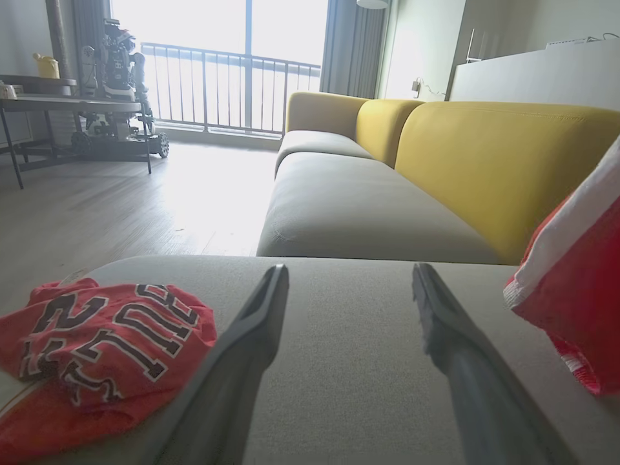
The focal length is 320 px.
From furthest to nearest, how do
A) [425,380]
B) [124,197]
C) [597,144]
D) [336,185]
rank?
[124,197], [336,185], [597,144], [425,380]

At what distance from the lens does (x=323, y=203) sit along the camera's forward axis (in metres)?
0.81

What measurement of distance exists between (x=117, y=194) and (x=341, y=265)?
5.326 feet

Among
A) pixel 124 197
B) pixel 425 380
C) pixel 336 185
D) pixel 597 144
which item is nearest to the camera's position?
pixel 425 380

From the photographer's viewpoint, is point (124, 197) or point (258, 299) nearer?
point (258, 299)

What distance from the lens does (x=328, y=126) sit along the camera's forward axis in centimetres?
238.9

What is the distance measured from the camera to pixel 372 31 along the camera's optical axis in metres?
2.71

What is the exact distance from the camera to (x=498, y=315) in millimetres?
372

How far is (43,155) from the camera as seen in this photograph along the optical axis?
214.5 centimetres

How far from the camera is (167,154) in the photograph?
8.267 feet

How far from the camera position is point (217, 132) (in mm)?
3131

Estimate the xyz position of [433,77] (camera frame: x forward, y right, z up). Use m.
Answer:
(1.733, 0.709, 0.903)

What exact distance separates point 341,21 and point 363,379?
315.3cm

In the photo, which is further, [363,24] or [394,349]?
[363,24]

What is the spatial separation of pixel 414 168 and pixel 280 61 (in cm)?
225.2

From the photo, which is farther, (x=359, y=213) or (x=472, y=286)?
(x=359, y=213)

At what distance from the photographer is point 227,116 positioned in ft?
10.31

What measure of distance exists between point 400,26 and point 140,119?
204.2cm

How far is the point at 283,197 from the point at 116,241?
776mm

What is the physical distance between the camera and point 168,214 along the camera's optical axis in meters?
1.53

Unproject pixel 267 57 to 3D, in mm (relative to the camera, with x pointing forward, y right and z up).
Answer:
(2931, -400, 1640)

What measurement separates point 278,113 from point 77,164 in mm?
1714

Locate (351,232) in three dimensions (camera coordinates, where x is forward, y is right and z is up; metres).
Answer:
(0.692, 0.090, 0.001)
